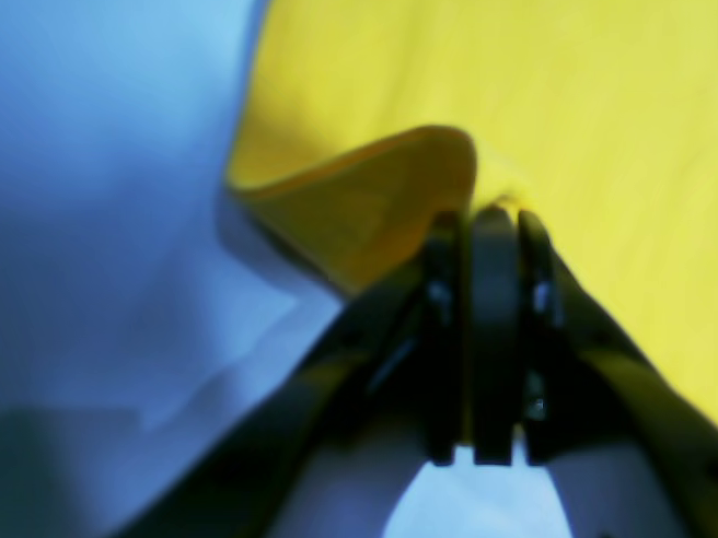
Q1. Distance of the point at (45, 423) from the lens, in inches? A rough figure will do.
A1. 7

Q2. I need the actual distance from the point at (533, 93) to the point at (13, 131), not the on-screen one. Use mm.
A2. 146

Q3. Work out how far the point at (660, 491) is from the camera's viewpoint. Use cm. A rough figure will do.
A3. 6

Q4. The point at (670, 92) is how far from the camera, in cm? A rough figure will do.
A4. 18

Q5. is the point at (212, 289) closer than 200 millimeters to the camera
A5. Yes

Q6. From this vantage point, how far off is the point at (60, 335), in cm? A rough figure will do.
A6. 18

